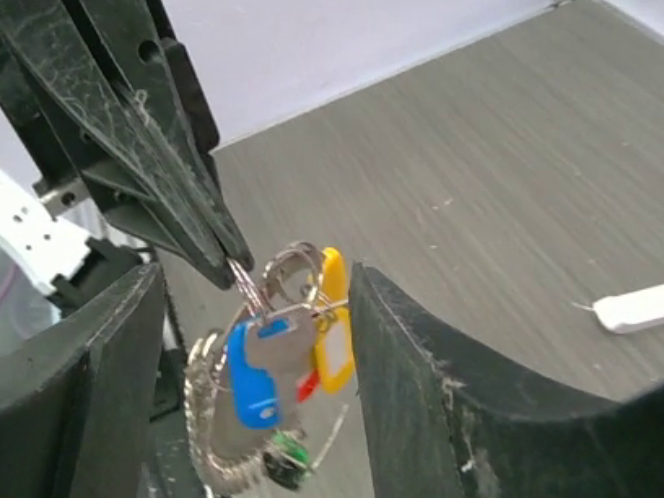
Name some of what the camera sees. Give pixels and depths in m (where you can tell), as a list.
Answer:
- yellow tag [334,326]: 0.226 m
- thin metal keyring [301,269]

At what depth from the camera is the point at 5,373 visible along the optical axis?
81 millimetres

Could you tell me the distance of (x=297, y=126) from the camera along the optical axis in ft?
2.812

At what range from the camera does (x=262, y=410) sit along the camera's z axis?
21.7cm

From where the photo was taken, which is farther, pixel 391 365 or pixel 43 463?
pixel 391 365

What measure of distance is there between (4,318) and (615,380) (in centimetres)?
65.0

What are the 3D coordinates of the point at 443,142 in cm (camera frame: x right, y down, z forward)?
(13.5, -13.2, 79.4)

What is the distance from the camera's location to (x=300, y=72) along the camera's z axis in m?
0.904

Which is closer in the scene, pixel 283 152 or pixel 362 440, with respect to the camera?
pixel 362 440

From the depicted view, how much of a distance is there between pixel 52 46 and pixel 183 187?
62mm

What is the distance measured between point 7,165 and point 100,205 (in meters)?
0.653

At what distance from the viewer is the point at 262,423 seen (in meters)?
0.222

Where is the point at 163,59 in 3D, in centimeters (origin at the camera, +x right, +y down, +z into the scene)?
(-5.7, -6.4, 20.7)

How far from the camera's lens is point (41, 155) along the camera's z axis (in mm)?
238

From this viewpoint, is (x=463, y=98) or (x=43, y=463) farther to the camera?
(x=463, y=98)

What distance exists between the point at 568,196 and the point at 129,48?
605mm

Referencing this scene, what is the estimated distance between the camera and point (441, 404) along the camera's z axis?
7.4 cm

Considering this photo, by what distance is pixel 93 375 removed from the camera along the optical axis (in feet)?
0.280
